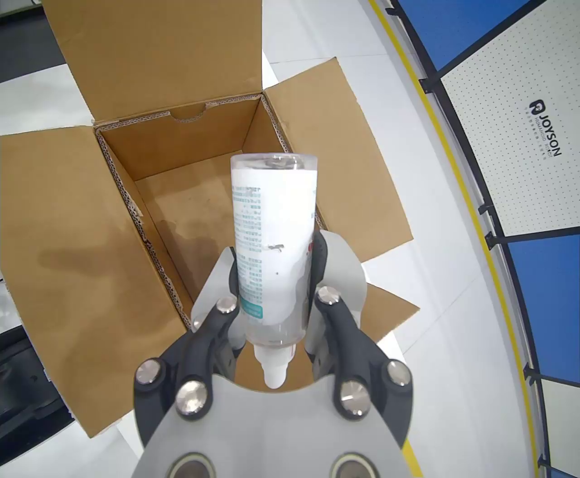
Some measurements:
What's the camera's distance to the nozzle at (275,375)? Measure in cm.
12.0 cm.
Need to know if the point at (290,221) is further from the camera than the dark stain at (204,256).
No.
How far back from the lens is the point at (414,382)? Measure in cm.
137.8 cm.
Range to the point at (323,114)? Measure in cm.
31.6 cm.
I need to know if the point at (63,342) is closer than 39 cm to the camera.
Yes.
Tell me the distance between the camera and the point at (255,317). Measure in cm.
10.3 cm.
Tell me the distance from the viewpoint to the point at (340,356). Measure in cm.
6.7 cm.
